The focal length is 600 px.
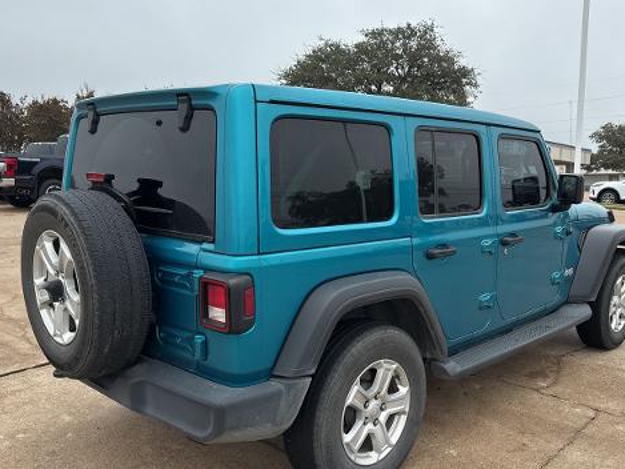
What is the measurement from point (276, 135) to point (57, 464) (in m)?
2.14

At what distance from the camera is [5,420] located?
3797 mm

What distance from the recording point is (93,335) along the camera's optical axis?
250cm

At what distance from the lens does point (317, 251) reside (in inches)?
104

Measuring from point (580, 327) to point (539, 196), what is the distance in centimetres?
144

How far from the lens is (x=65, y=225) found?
8.44ft

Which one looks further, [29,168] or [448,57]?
[448,57]

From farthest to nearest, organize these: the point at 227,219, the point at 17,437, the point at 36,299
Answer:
the point at 17,437 > the point at 36,299 > the point at 227,219

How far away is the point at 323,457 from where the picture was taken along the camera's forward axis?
2.60m

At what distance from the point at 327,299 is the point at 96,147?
5.14 ft

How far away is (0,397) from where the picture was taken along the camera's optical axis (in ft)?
13.5

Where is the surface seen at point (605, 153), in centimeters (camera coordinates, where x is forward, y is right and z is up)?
(6847, 3407, 940)

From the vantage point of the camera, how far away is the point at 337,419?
2636 millimetres

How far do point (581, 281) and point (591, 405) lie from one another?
1.08 m

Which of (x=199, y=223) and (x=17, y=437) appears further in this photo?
(x=17, y=437)

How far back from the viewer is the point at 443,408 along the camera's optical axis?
150 inches

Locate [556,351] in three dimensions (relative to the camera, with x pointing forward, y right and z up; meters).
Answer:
(4.95, 2.06, -0.99)

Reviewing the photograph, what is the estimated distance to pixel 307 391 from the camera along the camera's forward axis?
8.48 ft

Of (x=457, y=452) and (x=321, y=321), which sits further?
(x=457, y=452)

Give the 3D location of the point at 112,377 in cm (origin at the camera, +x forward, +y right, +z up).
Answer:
(282, -91, -66)

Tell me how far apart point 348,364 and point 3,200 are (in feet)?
55.3

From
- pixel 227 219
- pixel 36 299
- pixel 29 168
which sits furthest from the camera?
pixel 29 168

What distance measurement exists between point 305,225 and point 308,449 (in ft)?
3.19
